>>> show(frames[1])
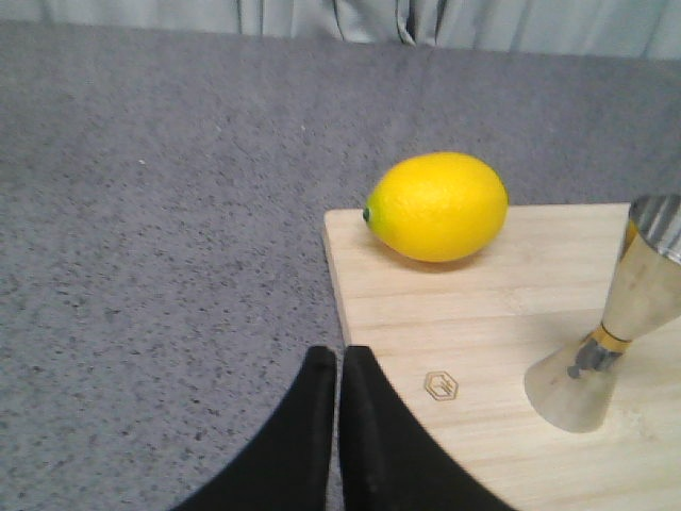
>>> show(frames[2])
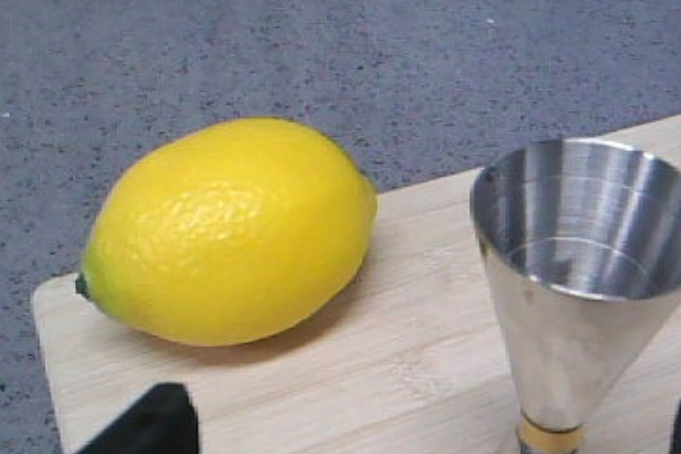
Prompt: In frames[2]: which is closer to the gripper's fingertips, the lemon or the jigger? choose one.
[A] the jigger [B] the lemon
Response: A

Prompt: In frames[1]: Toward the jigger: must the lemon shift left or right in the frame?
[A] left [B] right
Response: B

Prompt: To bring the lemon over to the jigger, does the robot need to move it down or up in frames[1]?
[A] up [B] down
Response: B

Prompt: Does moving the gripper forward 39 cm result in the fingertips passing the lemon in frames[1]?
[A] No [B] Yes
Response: B

